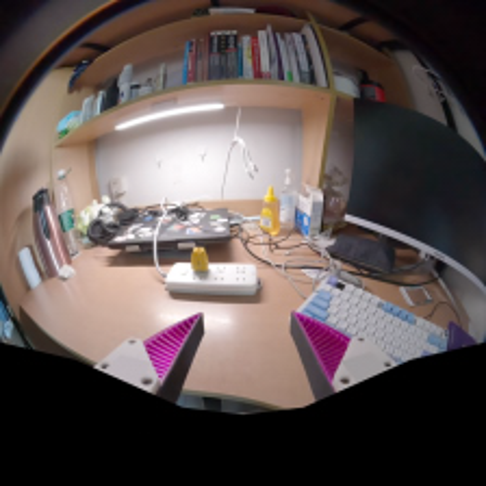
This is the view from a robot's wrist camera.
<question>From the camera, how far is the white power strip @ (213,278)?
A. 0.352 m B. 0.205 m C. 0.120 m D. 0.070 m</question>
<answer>A</answer>
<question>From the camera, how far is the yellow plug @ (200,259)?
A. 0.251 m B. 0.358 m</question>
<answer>B</answer>
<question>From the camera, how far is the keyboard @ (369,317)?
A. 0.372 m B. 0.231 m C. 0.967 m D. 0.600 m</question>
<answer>B</answer>
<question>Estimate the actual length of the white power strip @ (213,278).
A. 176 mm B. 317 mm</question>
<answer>A</answer>
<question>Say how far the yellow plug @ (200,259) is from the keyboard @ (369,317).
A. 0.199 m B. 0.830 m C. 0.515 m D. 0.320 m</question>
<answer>D</answer>
